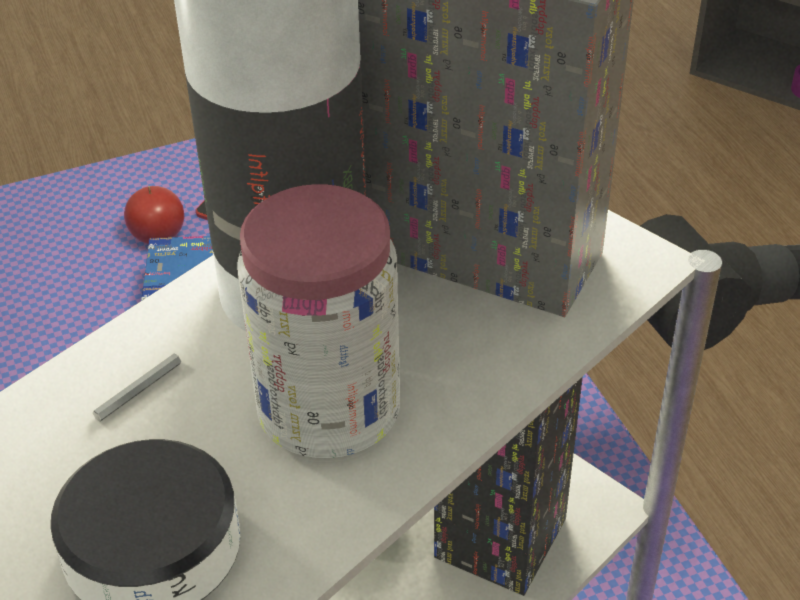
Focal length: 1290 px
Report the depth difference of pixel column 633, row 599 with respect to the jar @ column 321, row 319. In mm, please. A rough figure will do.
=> 409
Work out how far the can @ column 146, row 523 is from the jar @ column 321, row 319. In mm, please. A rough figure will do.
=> 123
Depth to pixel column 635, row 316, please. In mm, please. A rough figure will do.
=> 734
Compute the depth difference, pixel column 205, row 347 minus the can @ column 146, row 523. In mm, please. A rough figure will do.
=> 131
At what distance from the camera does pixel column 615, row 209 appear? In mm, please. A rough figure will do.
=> 2748
